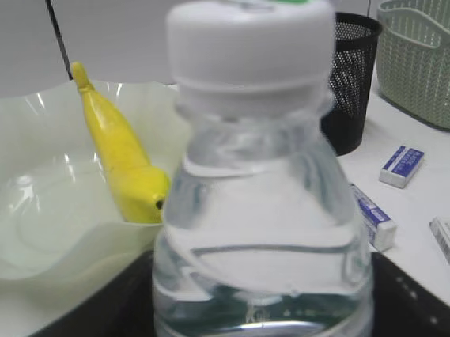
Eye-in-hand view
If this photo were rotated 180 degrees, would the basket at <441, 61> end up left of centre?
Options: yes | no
yes
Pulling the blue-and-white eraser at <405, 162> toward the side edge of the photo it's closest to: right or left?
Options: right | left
right
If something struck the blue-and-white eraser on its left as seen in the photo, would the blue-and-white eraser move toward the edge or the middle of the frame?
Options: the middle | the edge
the edge
